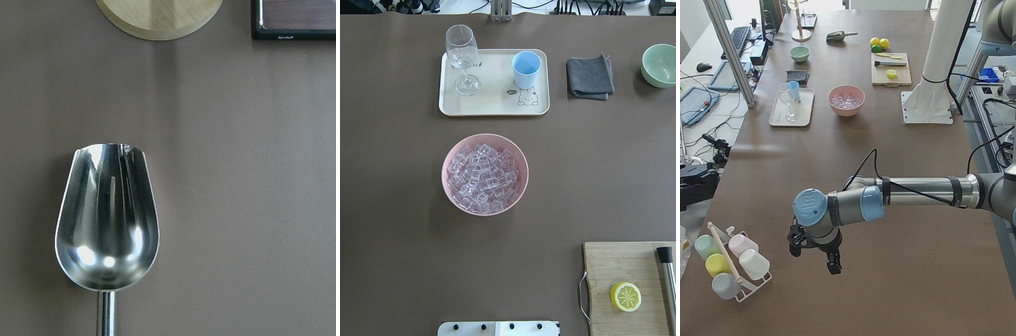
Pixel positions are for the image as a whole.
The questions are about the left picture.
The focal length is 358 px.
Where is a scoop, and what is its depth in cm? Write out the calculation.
Position in the image: (108, 233)
Endpoints: (57, 257), (156, 257)
Span in pixels = 156 − 57 = 99 px
Actual span ≈ 9.1 cm
Depth = focal length × actual span ÷ span in pixels = 358 × 9.1 ÷ 99 = 32.9 cm
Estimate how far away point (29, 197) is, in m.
0.37
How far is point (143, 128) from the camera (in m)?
0.38
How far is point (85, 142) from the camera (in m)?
0.38
